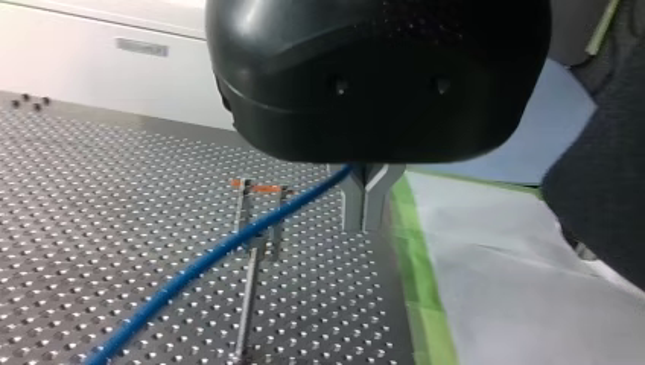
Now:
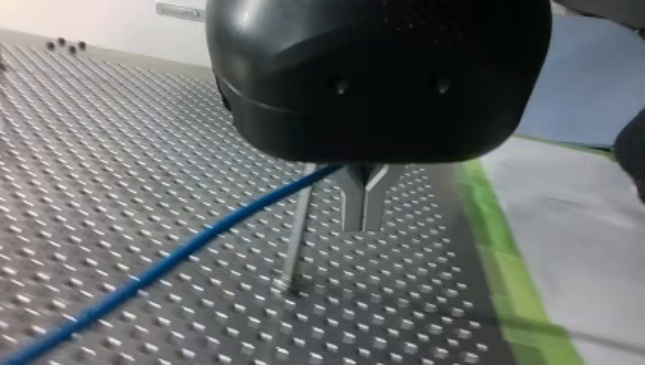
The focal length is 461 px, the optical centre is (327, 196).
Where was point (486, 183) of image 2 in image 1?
[419, 235]
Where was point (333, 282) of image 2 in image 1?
[280, 350]
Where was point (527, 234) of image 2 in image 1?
[451, 287]
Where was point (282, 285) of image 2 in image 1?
[235, 359]
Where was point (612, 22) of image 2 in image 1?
[547, 58]
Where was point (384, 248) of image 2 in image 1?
[325, 312]
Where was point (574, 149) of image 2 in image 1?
[505, 189]
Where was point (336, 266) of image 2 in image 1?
[283, 334]
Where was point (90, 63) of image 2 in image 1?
[56, 121]
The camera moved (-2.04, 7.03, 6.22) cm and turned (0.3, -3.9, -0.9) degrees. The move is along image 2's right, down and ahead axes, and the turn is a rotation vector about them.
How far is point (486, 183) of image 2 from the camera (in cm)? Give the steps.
Match in image 1: (419, 235)
Lens distortion: small
Without the rotation = (419, 235) rotated by (-0.3, 3.9, 0.9) degrees = (452, 240)
Shift in y = 240 - 183 = 57 px
Pixels from centre = 240 - 196 = 44 px
Depth = (focal length * move down - pixels from centre * move ahead) / shift = (461 * 7.03 - 44 * 6.22) / 57 = (3240.83 - 273.68) / 57 = 2967.15 / 57 = 52.1 cm
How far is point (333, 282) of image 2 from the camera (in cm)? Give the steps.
Match in image 1: (280, 350)
Lens distortion: small
Without the rotation = (280, 350) rotated by (-0.3, 3.9, 0.9) degrees = (309, 351)
Shift in y = 351 - 282 = 69 px
Pixels from centre = 351 - 196 = 155 px
Depth = (focal length * move down - pixels from centre * move ahead) / shift = (461 * 7.03 - 155 * 6.22) / 69 = (3240.83 - 964.1) / 69 = 2276.73 / 69 = 33.0 cm
